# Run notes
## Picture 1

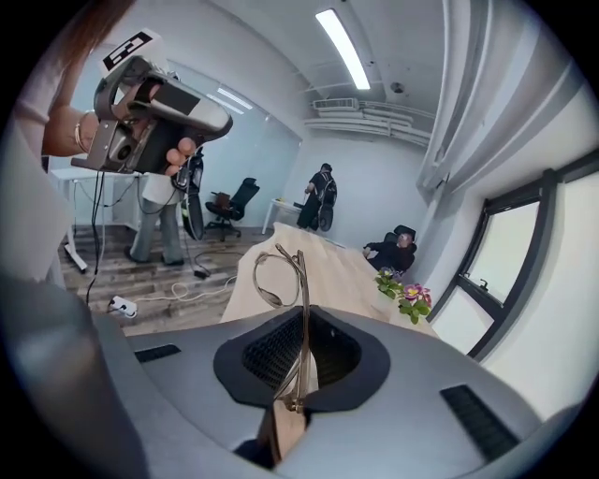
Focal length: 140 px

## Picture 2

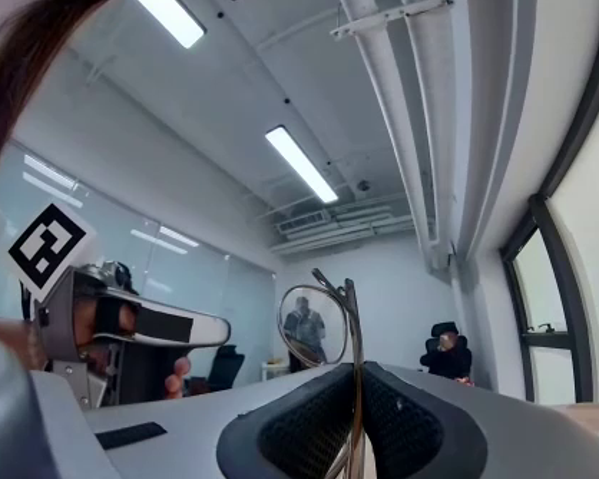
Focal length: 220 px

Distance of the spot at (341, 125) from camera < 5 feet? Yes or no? No
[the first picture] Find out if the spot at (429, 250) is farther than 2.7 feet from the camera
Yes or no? Yes
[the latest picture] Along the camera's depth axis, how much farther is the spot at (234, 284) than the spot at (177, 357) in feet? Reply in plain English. The front-to-back separation from the spot at (177, 357) back to the spot at (234, 284) is 10.7 feet.
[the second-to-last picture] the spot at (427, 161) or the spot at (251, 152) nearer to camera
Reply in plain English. The nearer to the camera, of the spot at (427, 161) and the spot at (251, 152), is the spot at (427, 161).
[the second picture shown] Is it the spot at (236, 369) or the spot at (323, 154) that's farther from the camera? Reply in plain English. Of the spot at (236, 369) and the spot at (323, 154), the one with the larger depth is the spot at (323, 154).
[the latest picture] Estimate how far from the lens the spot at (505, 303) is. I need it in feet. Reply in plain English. The depth at the spot at (505, 303) is 4.3 feet.
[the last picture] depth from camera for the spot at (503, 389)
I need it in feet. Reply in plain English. Looking through the camera, the spot at (503, 389) is about 3.4 feet away.
